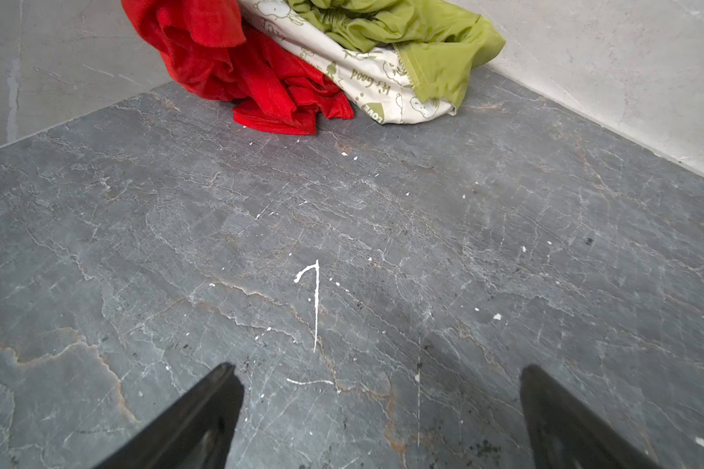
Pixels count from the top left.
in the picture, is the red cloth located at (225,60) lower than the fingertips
no
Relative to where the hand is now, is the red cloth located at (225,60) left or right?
left
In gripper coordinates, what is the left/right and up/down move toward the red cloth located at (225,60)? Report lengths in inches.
left 5.3 inches and up 3.4 inches
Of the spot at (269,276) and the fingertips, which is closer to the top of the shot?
the spot at (269,276)
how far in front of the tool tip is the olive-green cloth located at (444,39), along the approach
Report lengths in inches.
12.2 inches
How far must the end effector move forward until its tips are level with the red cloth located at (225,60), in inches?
9.0 inches
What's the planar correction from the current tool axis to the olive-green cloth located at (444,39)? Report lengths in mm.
right 78 millimetres and up 106 millimetres
